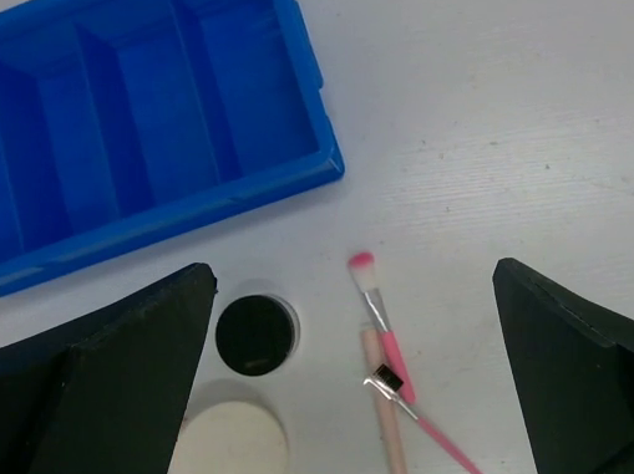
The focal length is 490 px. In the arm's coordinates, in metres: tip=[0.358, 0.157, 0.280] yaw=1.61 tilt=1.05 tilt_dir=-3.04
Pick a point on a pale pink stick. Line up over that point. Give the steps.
Pale pink stick: at (449, 446)
Where the gripper would land: (403, 284)
Offset right in the image ≈ 0.031 m
Offset up in the image ≈ -0.123 m
Image right, in the arm's axes = (cos(yaw), sin(yaw)) = (cos(1.61), sin(1.61)) = (-0.039, 0.999)
Image up, in the arm's axes = (-sin(yaw), cos(yaw)) = (-0.999, -0.039)
Move = offset right × image right + offset up × image up = 0.031 × (-0.039, 0.999) + (-0.123) × (-0.999, -0.039) = (0.122, 0.036) m
New position = tip + move = (0.358, 0.157) + (0.122, 0.036) = (0.480, 0.193) m
Distance to move = √(0.122² + 0.036²) = 0.127 m
Lined up before moving (within 0.02 m)? 0.127 ≥ 0.02, so no
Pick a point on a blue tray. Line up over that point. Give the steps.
Blue tray: at (147, 106)
Where the gripper would land: (403, 284)
Offset right in the image ≈ -0.221 m
Offset up in the image ≈ 0.158 m
Image right, in the arm's axes = (cos(yaw), sin(yaw)) = (cos(1.61), sin(1.61)) = (-0.039, 0.999)
Image up, in the arm's axes = (-sin(yaw), cos(yaw)) = (-0.999, -0.039)
Move = offset right × image right + offset up × image up = -0.221 × (-0.039, 0.999) + 0.158 × (-0.999, -0.039) = (-0.149, -0.227) m
New position = tip + move = (0.358, 0.157) + (-0.149, -0.227) = (0.209, -0.070) m
Distance to move = √((-0.149)² + (-0.227)²) = 0.272 m
Lined up before moving (within 0.02 m)? 0.272 ≥ 0.02, so no
